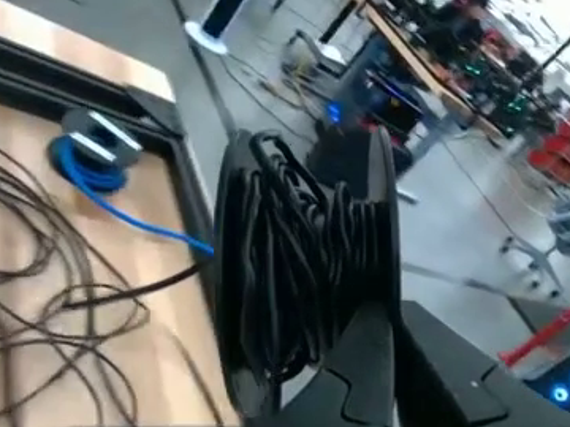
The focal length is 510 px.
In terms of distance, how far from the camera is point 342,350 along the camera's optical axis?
76 mm

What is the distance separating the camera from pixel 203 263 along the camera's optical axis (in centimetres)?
45.4

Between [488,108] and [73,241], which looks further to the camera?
[488,108]

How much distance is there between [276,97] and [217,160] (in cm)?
114.6

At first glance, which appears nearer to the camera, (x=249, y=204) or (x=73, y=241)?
(x=249, y=204)

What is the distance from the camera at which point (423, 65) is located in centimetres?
295.4

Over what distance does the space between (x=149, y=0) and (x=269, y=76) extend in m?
0.830

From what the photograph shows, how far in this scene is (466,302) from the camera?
2.856 m

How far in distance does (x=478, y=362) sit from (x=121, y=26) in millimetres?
2883

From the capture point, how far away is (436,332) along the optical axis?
3.20 inches

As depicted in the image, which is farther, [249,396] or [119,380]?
[119,380]

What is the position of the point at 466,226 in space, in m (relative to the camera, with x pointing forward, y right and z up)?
(3.798, 1.398, -0.102)

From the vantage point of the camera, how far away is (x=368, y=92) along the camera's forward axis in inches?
121.52

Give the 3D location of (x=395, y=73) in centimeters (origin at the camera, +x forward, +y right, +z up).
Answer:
(333.2, 73.0, 92.0)

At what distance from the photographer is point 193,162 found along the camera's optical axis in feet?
1.756

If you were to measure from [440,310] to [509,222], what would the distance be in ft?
7.366

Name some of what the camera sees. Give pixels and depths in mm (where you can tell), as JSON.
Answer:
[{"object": "tight black coil", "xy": [298, 279], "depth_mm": 121}, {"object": "blue cable roll", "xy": [94, 155]}]

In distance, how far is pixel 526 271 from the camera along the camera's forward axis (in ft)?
12.991
